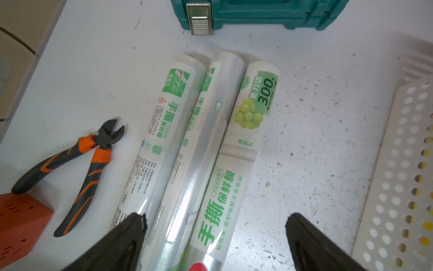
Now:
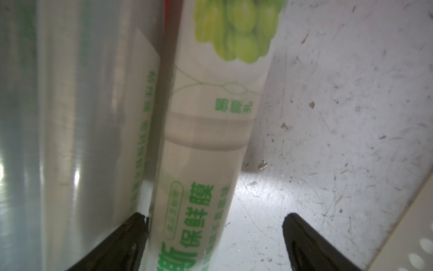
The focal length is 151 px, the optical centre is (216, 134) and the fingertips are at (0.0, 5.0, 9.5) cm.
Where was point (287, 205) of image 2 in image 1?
[283, 213]
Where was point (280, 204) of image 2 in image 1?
[279, 212]
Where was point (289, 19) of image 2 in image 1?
[278, 117]
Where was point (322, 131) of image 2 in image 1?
[298, 168]
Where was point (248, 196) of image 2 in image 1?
[259, 204]
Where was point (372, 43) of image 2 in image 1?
[316, 129]
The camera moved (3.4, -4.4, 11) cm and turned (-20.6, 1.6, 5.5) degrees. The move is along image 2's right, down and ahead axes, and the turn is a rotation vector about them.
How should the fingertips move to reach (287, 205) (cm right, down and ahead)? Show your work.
Match in image 1: (283, 213)
Lens distortion: small
Without the rotation = (283, 213) rotated by (20.6, -1.6, -5.5) degrees = (276, 147)
Disparity in y = 147 − 205 = -58 px
Pixels from centre = 147 − 134 = 13 px
Depth = (focal length × move down − pixels from centre × move ahead) / disparity = (151 × (-4.4) − 13 × 11) / (-58) = (-664.4 − 143) / (-58) = -807.4 / (-58) = 13.9 cm
Right of the camera ≈ 6.6 cm
Down from the camera ≈ 6.1 cm
From the fingertips = (right, down, depth) − fingertips = (6.6, 6.1, 13.9) − (0.0, 5.0, 9.5) = (6.6, 1.1, 4.4) cm
Between the fingers? no
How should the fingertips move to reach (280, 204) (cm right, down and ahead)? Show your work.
Match in image 1: (279, 212)
Lens distortion: small
Without the rotation = (279, 212) rotated by (20.6, -1.6, -5.5) degrees = (272, 146)
Disparity in y = 146 − 204 = -58 px
Pixels from centre = 146 − 134 = 12 px
Depth = (focal length × move down − pixels from centre × move ahead) / disparity = (151 × (-4.4) − 12 × 11) / (-58) = (-664.4 − 132) / (-58) = -796.4 / (-58) = 13.7 cm
Right of the camera ≈ 5.8 cm
Down from the camera ≈ 5.9 cm
From the fingertips = (right, down, depth) − fingertips = (5.8, 5.9, 13.7) − (0.0, 5.0, 9.5) = (5.8, 0.9, 4.2) cm
Between the fingers? no
